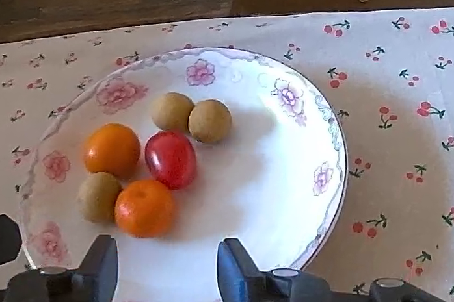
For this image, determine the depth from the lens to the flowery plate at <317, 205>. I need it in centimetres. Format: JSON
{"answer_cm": 23.1}
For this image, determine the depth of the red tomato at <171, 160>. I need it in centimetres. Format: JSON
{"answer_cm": 27.0}
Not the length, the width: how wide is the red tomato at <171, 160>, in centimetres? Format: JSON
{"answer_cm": 2.9}
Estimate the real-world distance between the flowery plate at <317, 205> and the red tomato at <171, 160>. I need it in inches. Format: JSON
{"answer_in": 3.3}
